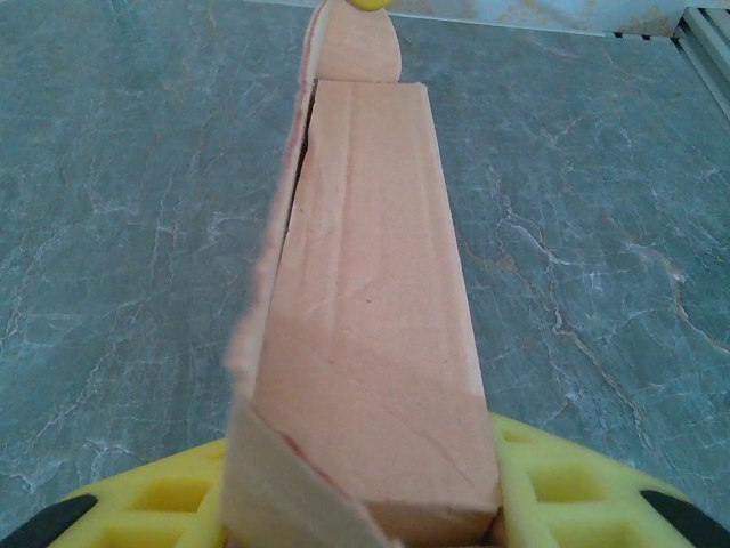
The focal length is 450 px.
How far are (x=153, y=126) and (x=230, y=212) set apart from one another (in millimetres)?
121

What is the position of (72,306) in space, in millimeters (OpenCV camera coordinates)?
(-141, 16, 219)

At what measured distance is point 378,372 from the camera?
7.4 centimetres

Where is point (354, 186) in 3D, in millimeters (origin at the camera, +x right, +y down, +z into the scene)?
(-1, -22, 111)

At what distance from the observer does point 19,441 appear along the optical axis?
6.92 inches

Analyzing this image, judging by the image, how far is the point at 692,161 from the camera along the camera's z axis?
0.311 metres

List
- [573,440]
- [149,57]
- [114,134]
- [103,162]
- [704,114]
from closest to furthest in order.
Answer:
1. [573,440]
2. [103,162]
3. [114,134]
4. [704,114]
5. [149,57]

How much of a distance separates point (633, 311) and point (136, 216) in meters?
0.277

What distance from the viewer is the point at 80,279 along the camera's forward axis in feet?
0.756

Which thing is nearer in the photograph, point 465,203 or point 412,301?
point 412,301

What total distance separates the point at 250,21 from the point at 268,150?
0.240m

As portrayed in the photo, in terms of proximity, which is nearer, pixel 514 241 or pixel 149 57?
pixel 514 241

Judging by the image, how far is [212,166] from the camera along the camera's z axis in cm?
29.6

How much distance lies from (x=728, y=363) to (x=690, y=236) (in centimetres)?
8.7

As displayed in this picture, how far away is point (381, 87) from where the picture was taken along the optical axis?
15.3 cm

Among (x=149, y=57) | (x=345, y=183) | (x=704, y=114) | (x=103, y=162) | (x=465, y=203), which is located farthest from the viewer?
(x=149, y=57)

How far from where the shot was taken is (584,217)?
27.0 cm

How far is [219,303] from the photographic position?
0.222 m

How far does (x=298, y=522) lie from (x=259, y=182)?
0.822ft

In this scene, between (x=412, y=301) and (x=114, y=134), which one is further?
(x=114, y=134)

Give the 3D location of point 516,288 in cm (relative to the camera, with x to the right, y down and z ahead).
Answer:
(8.1, 0.7, 23.3)

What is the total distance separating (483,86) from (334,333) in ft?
1.187

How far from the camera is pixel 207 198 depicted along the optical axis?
0.275 meters
